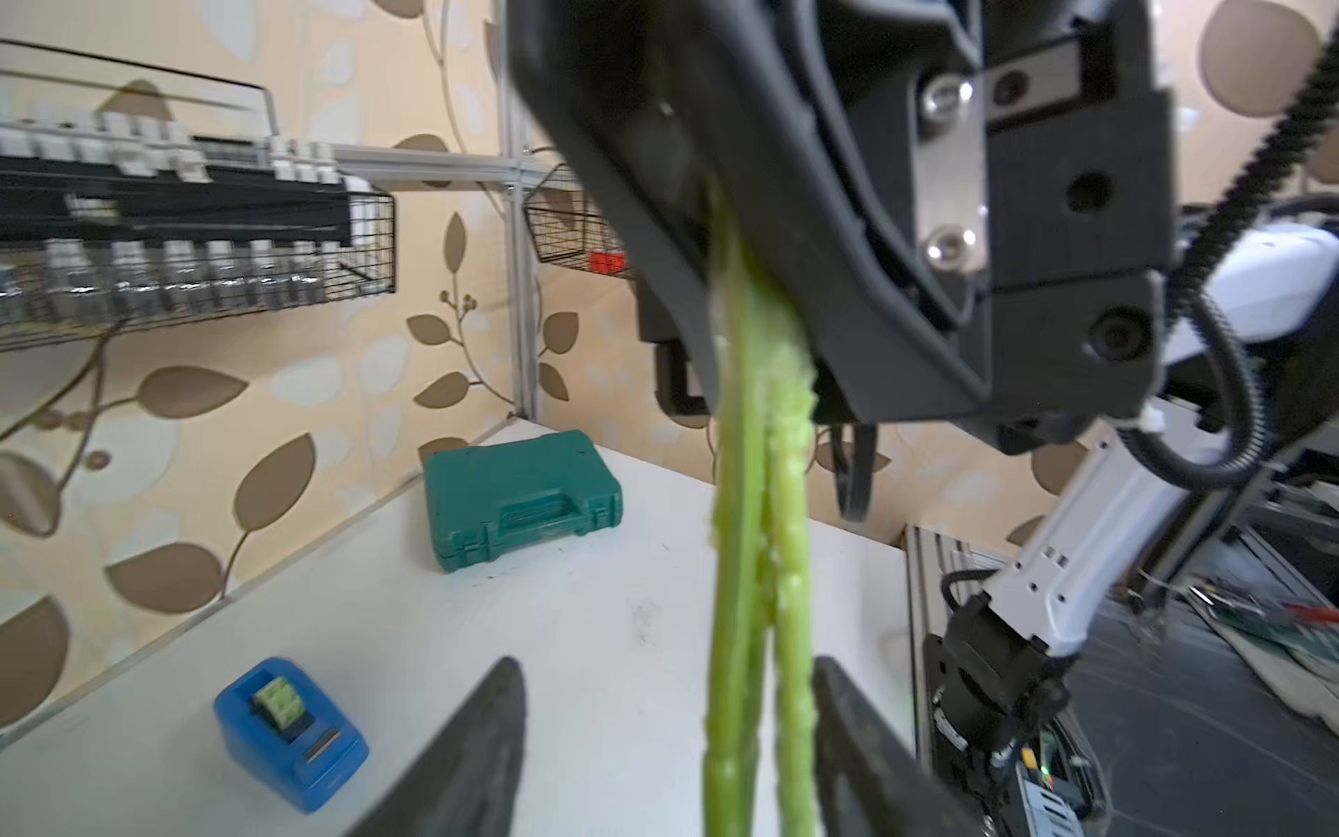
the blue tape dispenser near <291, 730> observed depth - 37.1cm
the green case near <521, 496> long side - 23.9cm
